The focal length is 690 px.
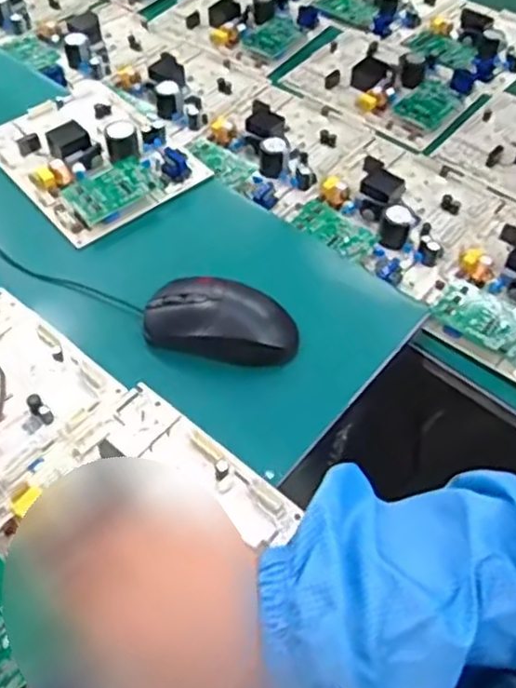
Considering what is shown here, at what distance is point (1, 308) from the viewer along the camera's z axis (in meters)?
0.510

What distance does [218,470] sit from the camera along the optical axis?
43.6 centimetres

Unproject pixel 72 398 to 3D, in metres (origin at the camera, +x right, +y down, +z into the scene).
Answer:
(-0.126, 0.036, 0.465)

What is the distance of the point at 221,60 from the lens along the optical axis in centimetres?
76.3

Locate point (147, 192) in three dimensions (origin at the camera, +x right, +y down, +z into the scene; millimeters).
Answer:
(-95, -131, 576)

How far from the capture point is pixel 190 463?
44.1cm

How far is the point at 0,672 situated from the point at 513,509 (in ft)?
0.878

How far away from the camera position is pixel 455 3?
872 mm

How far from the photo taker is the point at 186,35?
794mm

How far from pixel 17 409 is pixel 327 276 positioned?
0.280 metres

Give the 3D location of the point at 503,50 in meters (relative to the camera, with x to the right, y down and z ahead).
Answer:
(0.293, -0.350, 0.797)

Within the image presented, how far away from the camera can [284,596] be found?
1.049 ft

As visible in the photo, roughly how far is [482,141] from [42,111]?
44.8 centimetres

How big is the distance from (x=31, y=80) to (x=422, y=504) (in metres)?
0.584

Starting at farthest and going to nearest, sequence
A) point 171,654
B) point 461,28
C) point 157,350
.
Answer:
point 461,28 > point 157,350 > point 171,654

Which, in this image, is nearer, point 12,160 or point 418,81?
point 12,160

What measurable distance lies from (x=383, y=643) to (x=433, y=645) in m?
0.022

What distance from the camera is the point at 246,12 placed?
806mm

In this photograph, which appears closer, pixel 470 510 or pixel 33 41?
pixel 470 510

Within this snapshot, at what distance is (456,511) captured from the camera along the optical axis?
1.203ft

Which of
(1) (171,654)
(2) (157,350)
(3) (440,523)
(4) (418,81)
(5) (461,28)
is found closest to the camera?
(1) (171,654)

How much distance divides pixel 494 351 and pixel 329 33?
0.471 meters

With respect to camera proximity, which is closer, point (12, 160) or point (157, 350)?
point (157, 350)
